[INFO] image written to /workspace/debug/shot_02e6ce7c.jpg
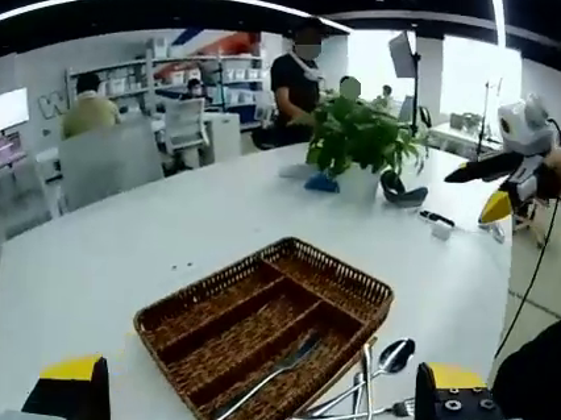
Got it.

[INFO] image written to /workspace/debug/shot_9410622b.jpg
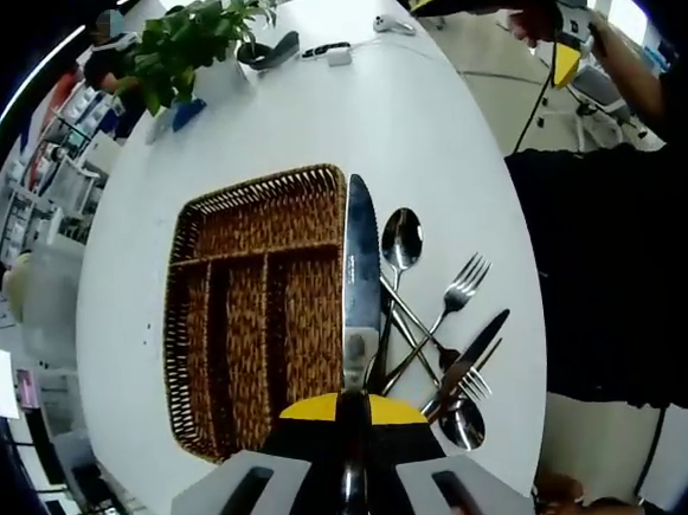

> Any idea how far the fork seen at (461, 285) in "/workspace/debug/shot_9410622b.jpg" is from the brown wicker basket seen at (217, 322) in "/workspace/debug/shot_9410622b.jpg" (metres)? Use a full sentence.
The distance from the fork seen at (461, 285) in "/workspace/debug/shot_9410622b.jpg" to the brown wicker basket seen at (217, 322) in "/workspace/debug/shot_9410622b.jpg" is 0.287 m.
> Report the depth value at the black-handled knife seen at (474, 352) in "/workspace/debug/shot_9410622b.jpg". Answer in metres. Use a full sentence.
Measured from the camera, the black-handled knife seen at (474, 352) in "/workspace/debug/shot_9410622b.jpg" is 0.212 m away.
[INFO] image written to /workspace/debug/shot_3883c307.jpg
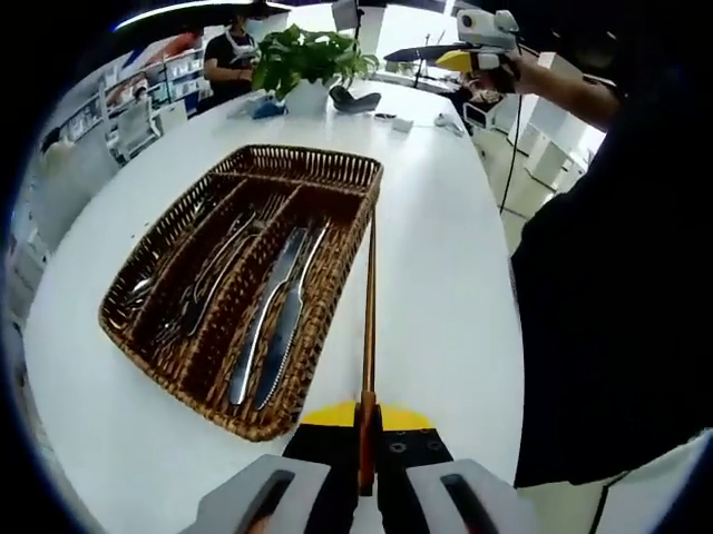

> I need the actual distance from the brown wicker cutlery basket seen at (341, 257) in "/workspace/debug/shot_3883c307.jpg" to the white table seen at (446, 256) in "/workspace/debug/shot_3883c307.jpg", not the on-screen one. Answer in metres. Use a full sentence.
A straight line from the brown wicker cutlery basket seen at (341, 257) in "/workspace/debug/shot_3883c307.jpg" to the white table seen at (446, 256) in "/workspace/debug/shot_3883c307.jpg" would be 0.151 m long.
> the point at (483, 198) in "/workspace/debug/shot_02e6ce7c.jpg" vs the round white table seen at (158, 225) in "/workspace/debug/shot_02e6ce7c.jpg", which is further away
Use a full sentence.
Seen from the camera, of the point at (483, 198) in "/workspace/debug/shot_02e6ce7c.jpg" and the round white table seen at (158, 225) in "/workspace/debug/shot_02e6ce7c.jpg" the further one is the point at (483, 198) in "/workspace/debug/shot_02e6ce7c.jpg".
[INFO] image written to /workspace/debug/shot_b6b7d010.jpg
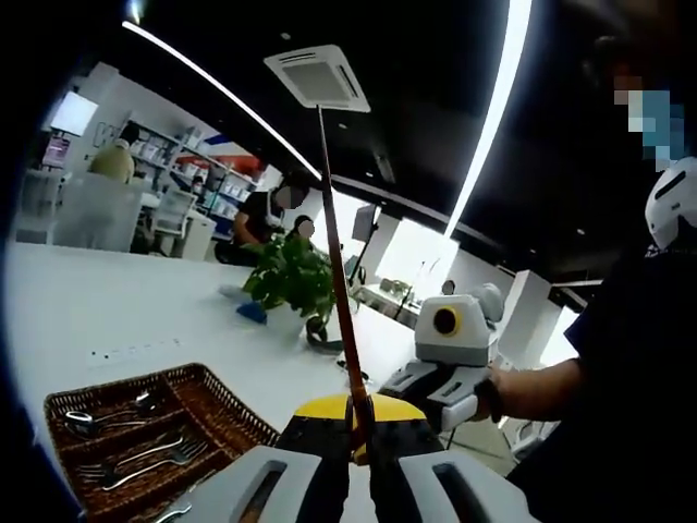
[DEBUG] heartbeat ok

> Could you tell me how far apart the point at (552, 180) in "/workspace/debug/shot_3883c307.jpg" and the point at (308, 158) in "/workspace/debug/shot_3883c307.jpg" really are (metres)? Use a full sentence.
Going straight from the point at (552, 180) in "/workspace/debug/shot_3883c307.jpg" to the point at (308, 158) in "/workspace/debug/shot_3883c307.jpg" covers 3.646 m.
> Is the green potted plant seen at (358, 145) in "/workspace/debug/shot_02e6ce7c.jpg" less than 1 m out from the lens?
Yep
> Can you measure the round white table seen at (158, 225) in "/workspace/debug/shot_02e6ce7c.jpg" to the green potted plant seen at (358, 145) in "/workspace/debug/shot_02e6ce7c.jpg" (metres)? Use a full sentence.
Taking depth into account, the round white table seen at (158, 225) in "/workspace/debug/shot_02e6ce7c.jpg" and the green potted plant seen at (358, 145) in "/workspace/debug/shot_02e6ce7c.jpg" are 0.589 m apart.
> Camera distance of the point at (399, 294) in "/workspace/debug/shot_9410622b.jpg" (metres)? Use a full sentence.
The point at (399, 294) in "/workspace/debug/shot_9410622b.jpg" is at a depth of 0.257 m.
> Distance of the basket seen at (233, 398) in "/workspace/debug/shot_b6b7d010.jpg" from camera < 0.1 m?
Nope
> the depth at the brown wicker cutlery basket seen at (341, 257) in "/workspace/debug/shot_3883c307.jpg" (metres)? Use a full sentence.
Along the camera's viewing axis, the brown wicker cutlery basket seen at (341, 257) in "/workspace/debug/shot_3883c307.jpg" is 0.196 m out.
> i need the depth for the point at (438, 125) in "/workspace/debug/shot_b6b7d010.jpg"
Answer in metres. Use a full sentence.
The estimated depth of the point at (438, 125) in "/workspace/debug/shot_b6b7d010.jpg" from the camera is 2.169 m.
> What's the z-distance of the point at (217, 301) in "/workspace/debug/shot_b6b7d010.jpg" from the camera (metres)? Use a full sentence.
From where the picture was taken, the point at (217, 301) in "/workspace/debug/shot_b6b7d010.jpg" is about 0.706 m away.
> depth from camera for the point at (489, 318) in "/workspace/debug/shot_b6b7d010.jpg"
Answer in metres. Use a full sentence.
The point at (489, 318) in "/workspace/debug/shot_b6b7d010.jpg" sits 0.188 m from the camera.
